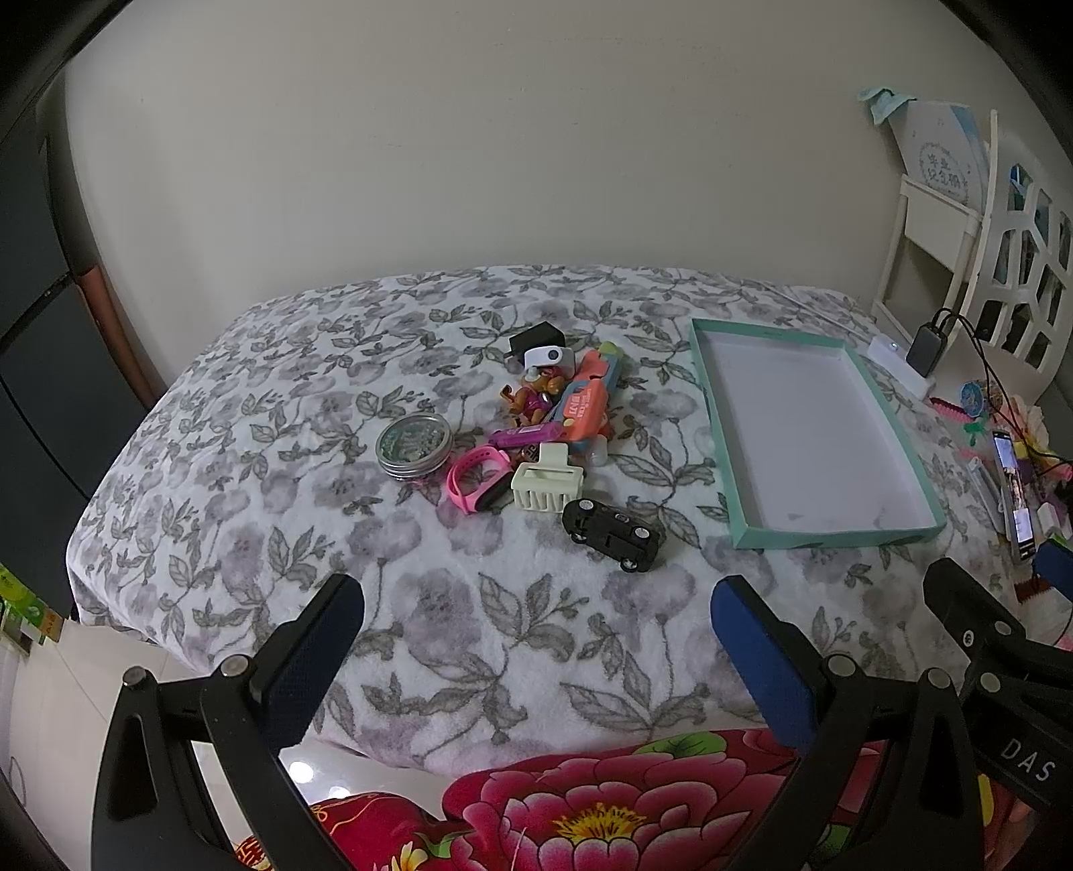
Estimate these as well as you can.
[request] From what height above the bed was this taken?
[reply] The camera is at 26.8 cm.
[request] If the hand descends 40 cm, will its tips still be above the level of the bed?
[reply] no
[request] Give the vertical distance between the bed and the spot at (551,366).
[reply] It's 3.5 cm up.
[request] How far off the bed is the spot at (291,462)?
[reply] Its height is 0.0 cm.
